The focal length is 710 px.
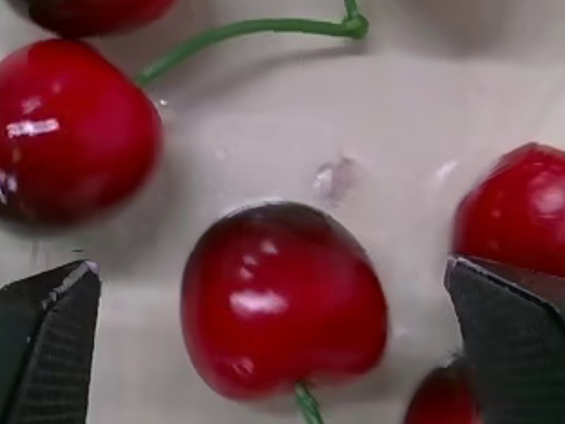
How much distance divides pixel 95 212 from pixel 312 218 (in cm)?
3.3

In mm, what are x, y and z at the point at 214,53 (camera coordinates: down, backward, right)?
(-28, -125, -12)

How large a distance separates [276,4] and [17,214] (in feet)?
0.191

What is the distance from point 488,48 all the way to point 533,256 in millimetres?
41

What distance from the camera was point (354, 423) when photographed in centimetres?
12.5

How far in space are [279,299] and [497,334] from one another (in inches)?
1.18

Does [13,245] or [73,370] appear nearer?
[73,370]

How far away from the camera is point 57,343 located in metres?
0.083

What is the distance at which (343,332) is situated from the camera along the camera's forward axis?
0.341ft

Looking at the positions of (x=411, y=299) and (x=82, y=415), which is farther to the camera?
(x=411, y=299)

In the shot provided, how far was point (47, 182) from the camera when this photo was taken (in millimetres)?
98

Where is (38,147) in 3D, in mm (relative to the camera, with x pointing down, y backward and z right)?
(-9, -97, -34)

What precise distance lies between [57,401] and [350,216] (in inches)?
2.53

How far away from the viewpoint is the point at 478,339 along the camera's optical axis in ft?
0.348

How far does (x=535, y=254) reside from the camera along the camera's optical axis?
10.7cm

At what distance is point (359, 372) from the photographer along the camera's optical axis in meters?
0.108

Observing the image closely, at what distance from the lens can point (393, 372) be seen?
0.412 ft

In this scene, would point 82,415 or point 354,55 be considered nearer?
point 82,415

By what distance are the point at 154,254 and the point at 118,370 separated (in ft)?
0.072

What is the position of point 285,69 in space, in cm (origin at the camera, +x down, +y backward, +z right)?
(-2.5, -12.6, 0.0)

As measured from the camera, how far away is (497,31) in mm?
128
